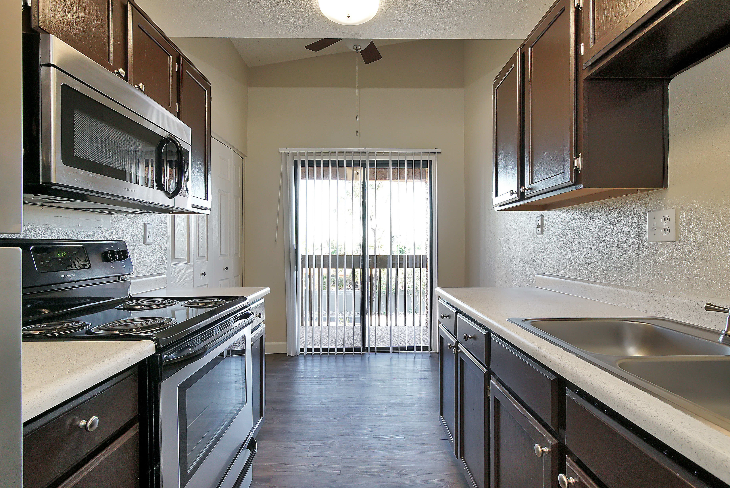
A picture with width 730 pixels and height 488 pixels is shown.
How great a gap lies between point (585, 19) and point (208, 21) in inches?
74.3

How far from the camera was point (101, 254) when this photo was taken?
1.64 meters

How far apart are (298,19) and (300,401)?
2552mm

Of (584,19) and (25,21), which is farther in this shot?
(584,19)

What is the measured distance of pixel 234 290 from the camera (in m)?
2.33

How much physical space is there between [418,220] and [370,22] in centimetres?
220

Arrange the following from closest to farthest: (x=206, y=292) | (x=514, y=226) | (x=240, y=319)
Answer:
(x=240, y=319), (x=206, y=292), (x=514, y=226)

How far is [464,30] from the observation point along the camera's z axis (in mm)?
2182

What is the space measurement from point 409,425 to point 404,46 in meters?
3.75

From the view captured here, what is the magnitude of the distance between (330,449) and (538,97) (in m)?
2.16

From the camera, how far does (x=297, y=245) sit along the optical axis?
399 centimetres

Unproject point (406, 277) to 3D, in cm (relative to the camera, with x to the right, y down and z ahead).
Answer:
(45, 36, 402)

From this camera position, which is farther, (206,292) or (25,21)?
(206,292)

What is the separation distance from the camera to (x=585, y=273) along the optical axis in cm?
189

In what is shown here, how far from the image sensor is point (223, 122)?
3.31 meters

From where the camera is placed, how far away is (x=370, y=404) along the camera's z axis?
2.74 m

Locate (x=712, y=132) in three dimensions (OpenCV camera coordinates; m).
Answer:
(1.12, -0.36, 1.20)

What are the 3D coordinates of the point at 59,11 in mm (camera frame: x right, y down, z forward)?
(-914, -695, 1111)

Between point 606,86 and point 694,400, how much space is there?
1067mm

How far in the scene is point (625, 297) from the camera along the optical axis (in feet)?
5.12

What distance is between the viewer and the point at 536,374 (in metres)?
1.02

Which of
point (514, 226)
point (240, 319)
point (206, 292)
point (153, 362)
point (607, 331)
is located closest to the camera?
point (153, 362)

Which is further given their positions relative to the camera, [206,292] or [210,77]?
[210,77]
